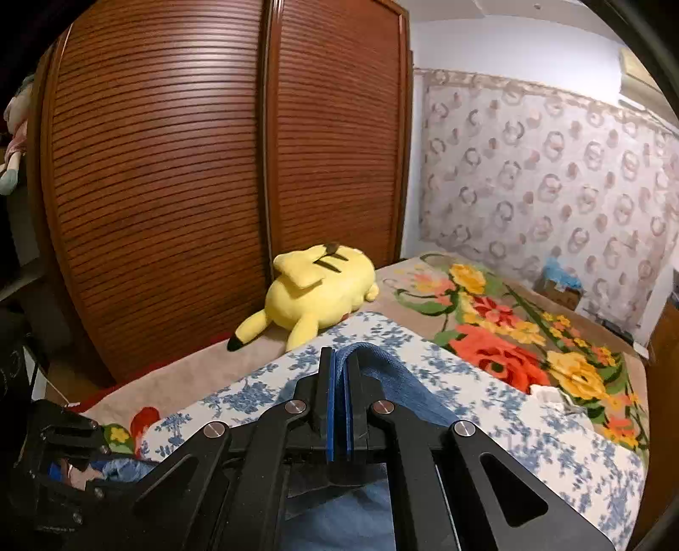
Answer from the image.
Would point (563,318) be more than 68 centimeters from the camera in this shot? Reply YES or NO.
YES

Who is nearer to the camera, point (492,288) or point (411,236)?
point (492,288)

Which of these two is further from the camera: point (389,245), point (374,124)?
point (389,245)

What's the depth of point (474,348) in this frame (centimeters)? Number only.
79.5

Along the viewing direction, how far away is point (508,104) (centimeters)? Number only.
122.2

